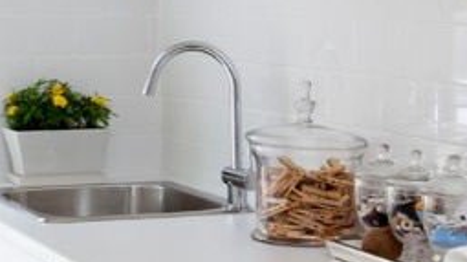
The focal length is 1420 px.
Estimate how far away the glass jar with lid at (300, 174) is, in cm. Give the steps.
Edges: (307, 82), (306, 246)
Physical size ≈ 29.8 cm
Apparent size = √((307 − 306)² + (246 − 82)²) = 164 px
Depth = focal length × physical size ÷ apparent size = 1420 × 29.8 ÷ 164 = 258.0 cm
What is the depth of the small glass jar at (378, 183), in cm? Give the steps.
Edges: (375, 143), (375, 227)
Physical size ≈ 14.5 cm
Apparent size = 227 − 143 = 84 px
Depth = focal length × physical size ÷ apparent size = 1420 × 14.5 ÷ 84 = 245.1 cm
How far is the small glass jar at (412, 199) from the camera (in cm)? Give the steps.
Edges: (412, 148), (410, 261)
Physical size ≈ 19.3 cm
Apparent size = √((412 − 410)² + (261 − 148)²) = 113 px
Depth = focal length × physical size ÷ apparent size = 1420 × 19.3 ÷ 113 = 242.5 cm
